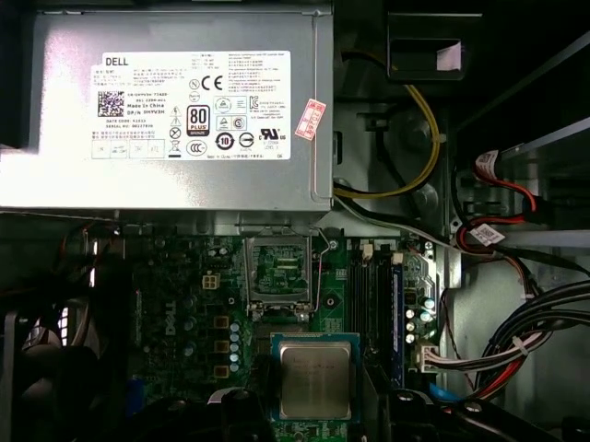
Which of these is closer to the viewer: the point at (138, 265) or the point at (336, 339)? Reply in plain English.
The point at (336, 339) is nearer.
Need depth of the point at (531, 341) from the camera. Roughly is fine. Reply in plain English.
Somewhere near 22 cm.
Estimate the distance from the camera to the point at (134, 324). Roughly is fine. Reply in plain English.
Roughly 28 cm from the viewpoint.
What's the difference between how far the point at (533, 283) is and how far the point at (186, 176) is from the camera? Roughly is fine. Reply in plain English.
About 10 cm further away.
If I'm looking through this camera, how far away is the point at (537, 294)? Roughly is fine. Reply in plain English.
It's roughly 23 cm from the lens.
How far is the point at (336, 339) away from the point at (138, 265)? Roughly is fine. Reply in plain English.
Approximately 18 cm.
